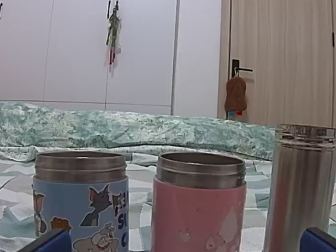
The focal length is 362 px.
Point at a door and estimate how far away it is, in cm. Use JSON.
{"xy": [279, 33], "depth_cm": 240.4}
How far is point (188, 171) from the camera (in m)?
0.28
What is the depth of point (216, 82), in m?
2.37
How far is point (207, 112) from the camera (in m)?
2.38
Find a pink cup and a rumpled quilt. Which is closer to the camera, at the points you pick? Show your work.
Pink cup: at (198, 219), depth ≈ 28.0 cm
Rumpled quilt: at (92, 129), depth ≈ 117.4 cm
Depths: 28.0 < 117.4
Answer: pink cup
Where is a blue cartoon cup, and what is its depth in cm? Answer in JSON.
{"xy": [80, 221], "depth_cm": 25.9}
